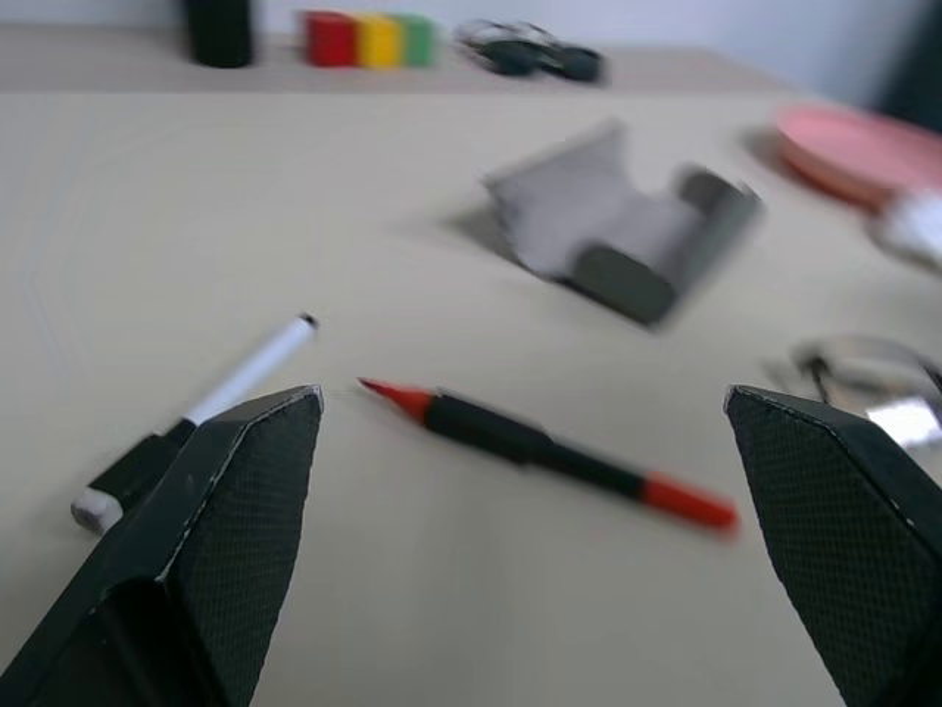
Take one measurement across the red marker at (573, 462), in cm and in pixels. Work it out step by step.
Real size ≈ 14.0 cm
Endpoints: (362, 383), (734, 523)
Size in the image = √((734 - 362)² + (523 - 383)²) = 397 px
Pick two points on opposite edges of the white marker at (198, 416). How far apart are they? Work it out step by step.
Real size ≈ 11.2 cm
Endpoints: (79, 523), (311, 317)
Size in the image = √((311 - 79)² + (523 - 317)²) = 310 px
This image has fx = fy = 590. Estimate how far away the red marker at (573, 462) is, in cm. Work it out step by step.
Depth = focal length · real size / size in the image = 590 · 14.0 / 397 = 20.8 cm
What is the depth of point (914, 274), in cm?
38.3
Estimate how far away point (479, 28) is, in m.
0.70
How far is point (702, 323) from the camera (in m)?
0.30
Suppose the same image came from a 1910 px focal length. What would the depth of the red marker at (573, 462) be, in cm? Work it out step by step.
Depth = focal length · real size / size in the image = 1910 · 14.0 / 397 = 67.4 cm
